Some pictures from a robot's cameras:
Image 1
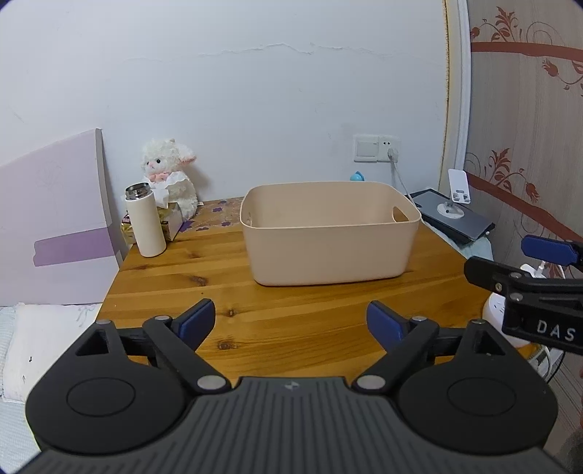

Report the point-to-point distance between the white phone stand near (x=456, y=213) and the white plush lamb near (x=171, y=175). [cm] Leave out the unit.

87.2

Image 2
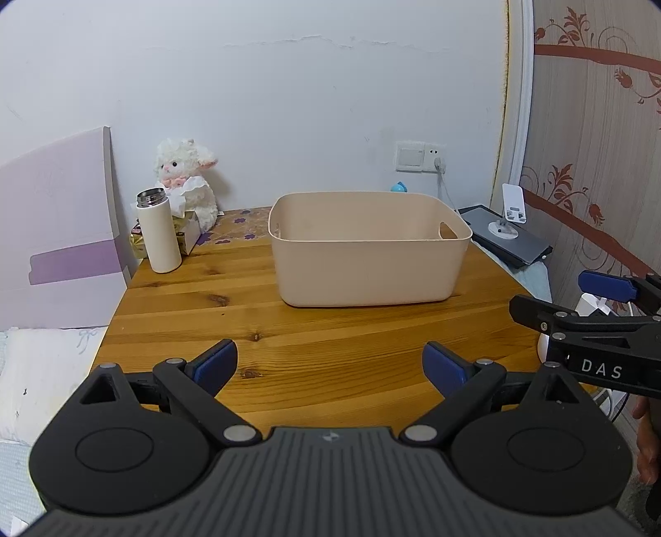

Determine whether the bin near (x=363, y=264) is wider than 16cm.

yes

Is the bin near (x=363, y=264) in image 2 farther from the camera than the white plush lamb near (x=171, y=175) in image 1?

no

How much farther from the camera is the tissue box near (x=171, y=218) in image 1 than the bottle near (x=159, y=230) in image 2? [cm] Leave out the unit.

11.3

